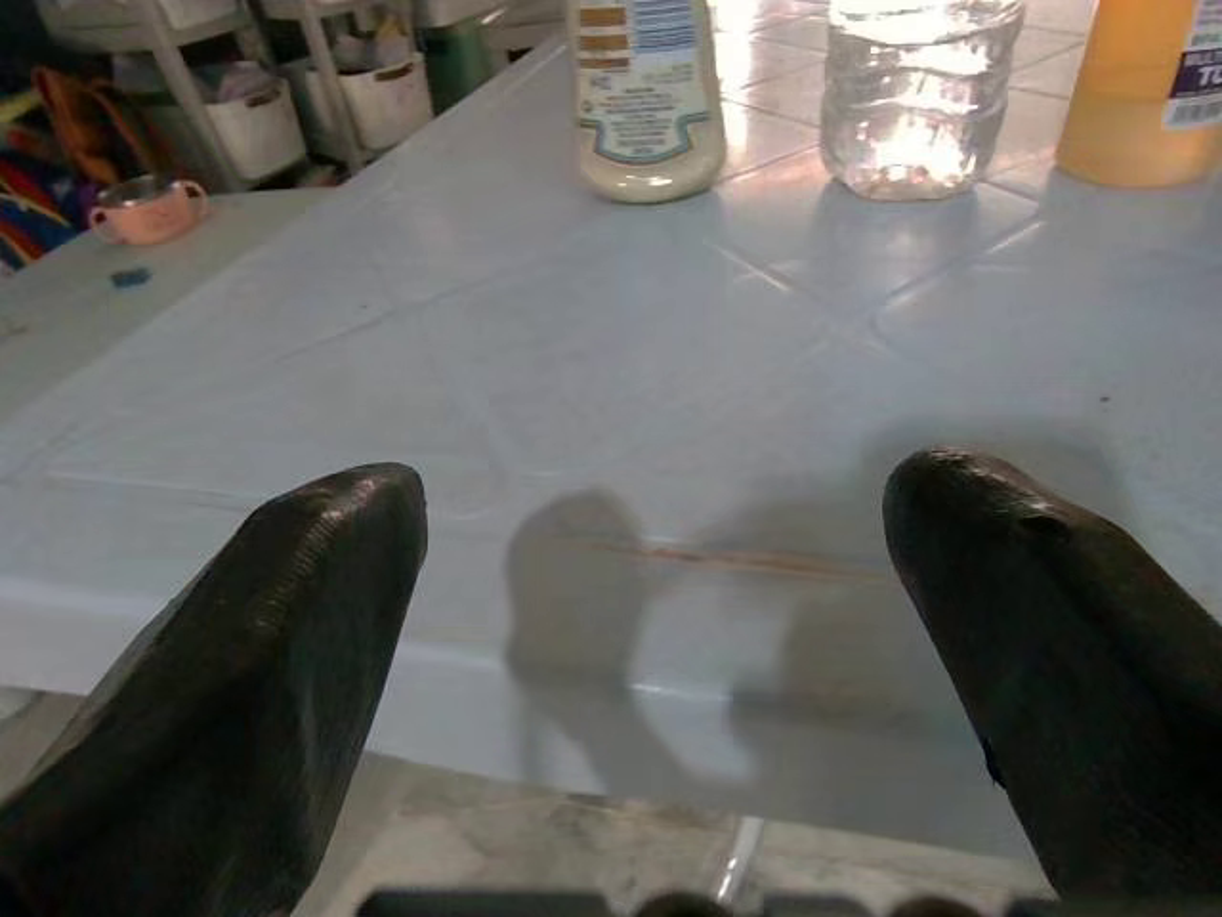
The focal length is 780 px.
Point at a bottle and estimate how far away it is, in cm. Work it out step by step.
Pixel: (919, 67)
Edges: (823, 100), (1005, 100)
Size in pixels = 1005 - 823 = 182 px
Physical size: about 6.2 cm
Depth = focal length * physical size / size in pixels = 780 * 6.2 / 182 = 26.6 cm
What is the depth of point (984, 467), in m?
0.090
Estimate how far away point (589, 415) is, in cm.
19.8
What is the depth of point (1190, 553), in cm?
14.7
